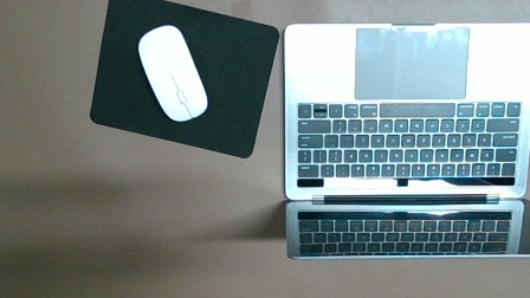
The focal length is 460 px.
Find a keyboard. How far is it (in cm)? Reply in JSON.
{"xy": [401, 141], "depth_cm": 55.9}
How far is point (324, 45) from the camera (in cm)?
54.0
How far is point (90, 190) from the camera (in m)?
0.583
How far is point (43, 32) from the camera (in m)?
0.547
